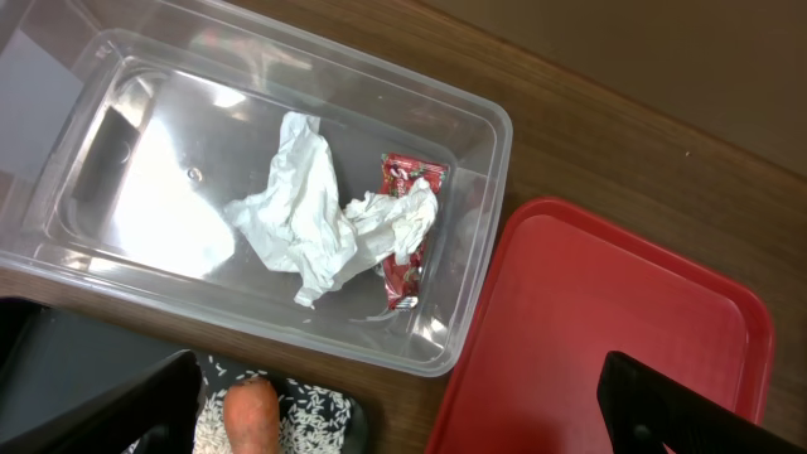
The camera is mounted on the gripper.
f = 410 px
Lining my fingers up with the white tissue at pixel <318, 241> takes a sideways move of 6.3 cm left.
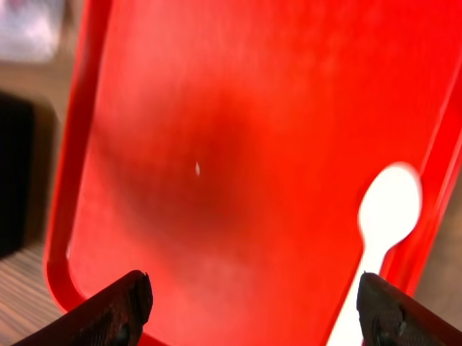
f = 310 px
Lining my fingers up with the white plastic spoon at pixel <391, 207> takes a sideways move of 8.8 cm right.
